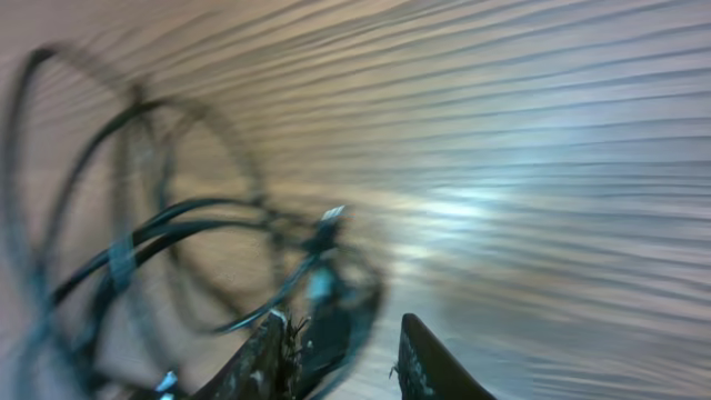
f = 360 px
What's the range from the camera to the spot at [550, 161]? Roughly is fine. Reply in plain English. In this image, the depth of the spot at [550, 161] is roughly 0.16 m.
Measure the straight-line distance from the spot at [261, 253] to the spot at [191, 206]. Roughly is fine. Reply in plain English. The distance separating the spot at [261, 253] and the spot at [191, 206] is roughly 0.07 m.
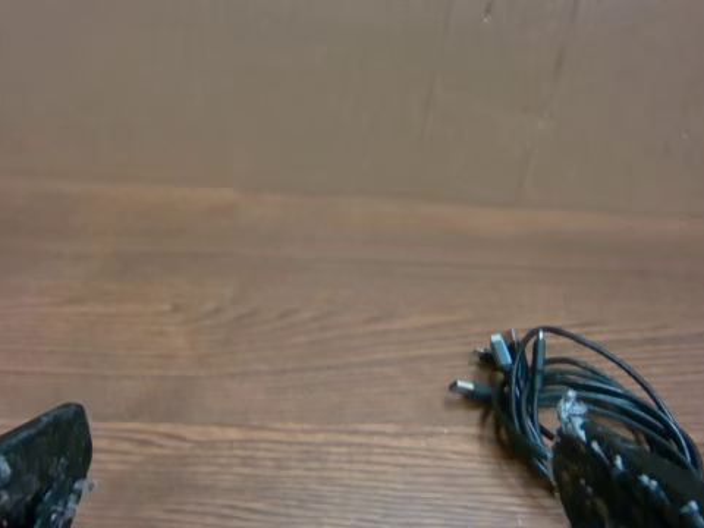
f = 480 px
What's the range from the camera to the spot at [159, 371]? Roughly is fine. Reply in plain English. In this image, the depth of the spot at [159, 371] is roughly 0.33 m.
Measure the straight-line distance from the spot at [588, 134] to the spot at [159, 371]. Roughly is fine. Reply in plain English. The distance separating the spot at [588, 134] and the spot at [159, 371] is roughly 0.58 m.
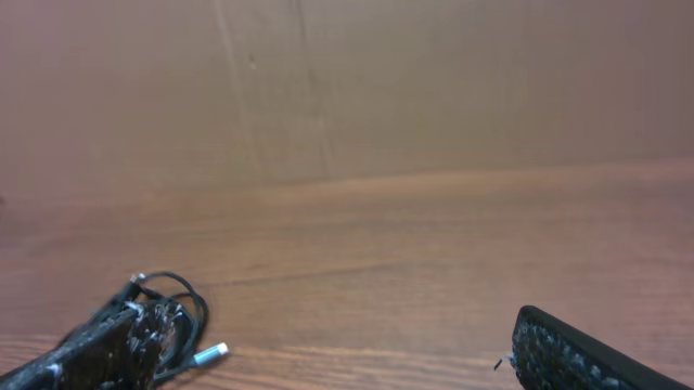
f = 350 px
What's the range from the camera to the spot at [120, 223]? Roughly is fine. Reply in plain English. In this image, the depth of the spot at [120, 223] is roughly 0.63 m.
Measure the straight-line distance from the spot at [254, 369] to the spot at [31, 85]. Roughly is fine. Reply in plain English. The distance separating the spot at [254, 369] and the spot at [31, 85] is roughly 0.76 m.
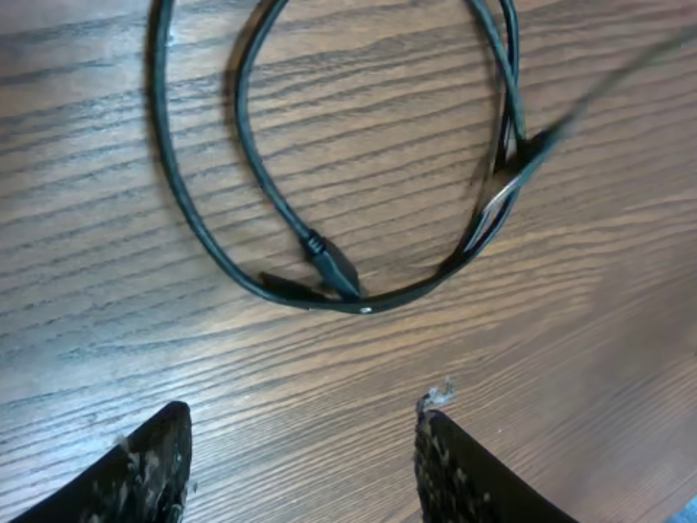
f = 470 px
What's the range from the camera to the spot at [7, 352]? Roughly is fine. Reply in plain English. In this image, the depth of the spot at [7, 352] is roughly 0.15 m.
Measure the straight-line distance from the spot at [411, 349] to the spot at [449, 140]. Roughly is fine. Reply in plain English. The distance separating the spot at [411, 349] and the spot at [449, 140] is roughly 0.11 m.
